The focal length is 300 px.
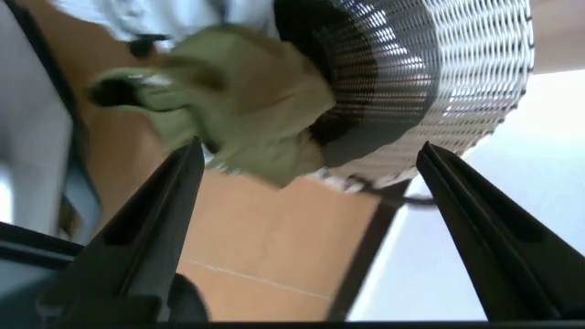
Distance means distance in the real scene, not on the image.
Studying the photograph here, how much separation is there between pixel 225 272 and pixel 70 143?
0.481m

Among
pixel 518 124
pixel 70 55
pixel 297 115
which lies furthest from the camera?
pixel 518 124

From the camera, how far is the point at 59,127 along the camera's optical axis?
0.382 meters

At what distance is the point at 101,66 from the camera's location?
0.568 meters

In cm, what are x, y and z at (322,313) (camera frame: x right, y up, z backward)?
(9.8, -45.7, -91.6)

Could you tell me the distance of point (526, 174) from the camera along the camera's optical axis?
685mm

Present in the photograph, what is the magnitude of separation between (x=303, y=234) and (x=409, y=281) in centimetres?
30.9

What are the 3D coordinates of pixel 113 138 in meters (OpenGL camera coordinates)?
(-0.359, 0.055, -0.601)

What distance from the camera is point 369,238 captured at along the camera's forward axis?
0.914 metres

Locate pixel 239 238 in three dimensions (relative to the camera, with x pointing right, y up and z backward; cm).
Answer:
(-12.8, -18.4, -75.1)

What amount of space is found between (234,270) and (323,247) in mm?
263

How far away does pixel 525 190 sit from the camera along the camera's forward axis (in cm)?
67.6

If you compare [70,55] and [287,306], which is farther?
[287,306]

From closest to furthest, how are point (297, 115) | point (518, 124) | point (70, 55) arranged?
point (297, 115) < point (70, 55) < point (518, 124)

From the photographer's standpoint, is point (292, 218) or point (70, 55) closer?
point (70, 55)

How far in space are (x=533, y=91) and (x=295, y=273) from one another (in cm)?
77.9

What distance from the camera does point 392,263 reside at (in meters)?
0.848

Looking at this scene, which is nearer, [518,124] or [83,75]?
[83,75]

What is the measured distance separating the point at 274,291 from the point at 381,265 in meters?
0.318

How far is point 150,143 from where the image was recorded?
24.76 inches

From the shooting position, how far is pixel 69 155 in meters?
0.400

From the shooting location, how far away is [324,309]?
918mm

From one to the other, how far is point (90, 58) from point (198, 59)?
444 mm
